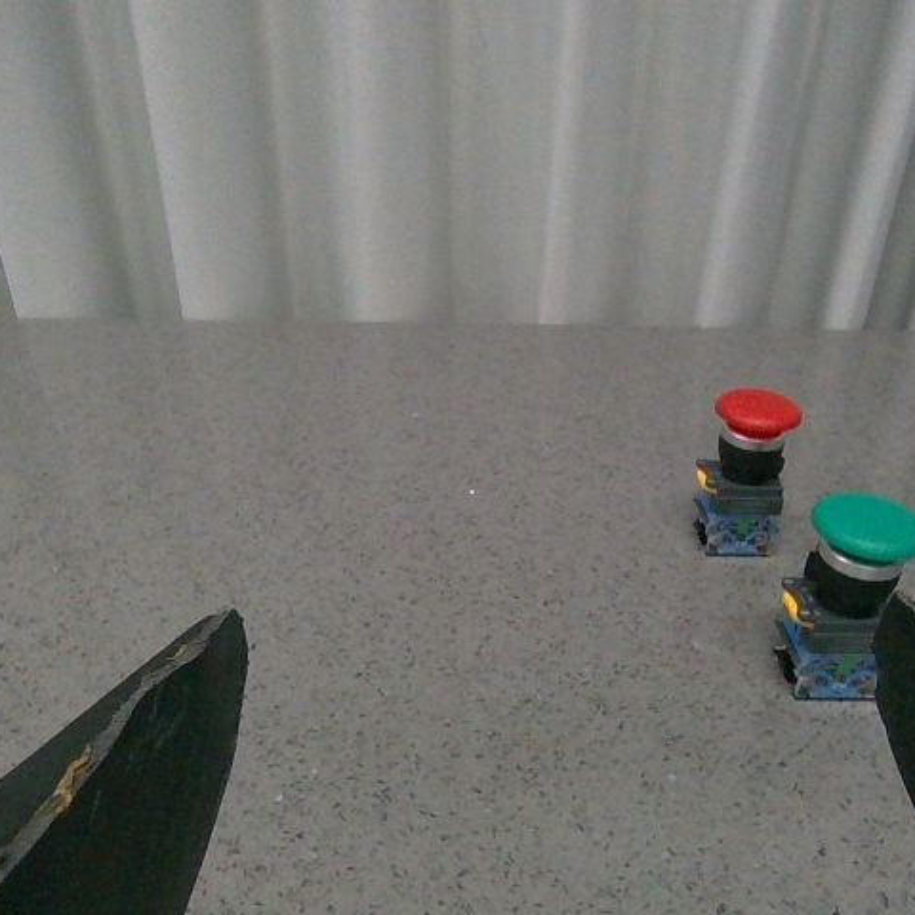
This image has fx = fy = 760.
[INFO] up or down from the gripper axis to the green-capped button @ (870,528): down
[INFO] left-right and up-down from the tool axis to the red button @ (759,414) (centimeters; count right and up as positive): [12, -8]
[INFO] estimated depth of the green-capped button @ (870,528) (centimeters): 26
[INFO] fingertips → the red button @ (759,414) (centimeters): 27
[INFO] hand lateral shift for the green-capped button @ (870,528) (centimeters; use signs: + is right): 13
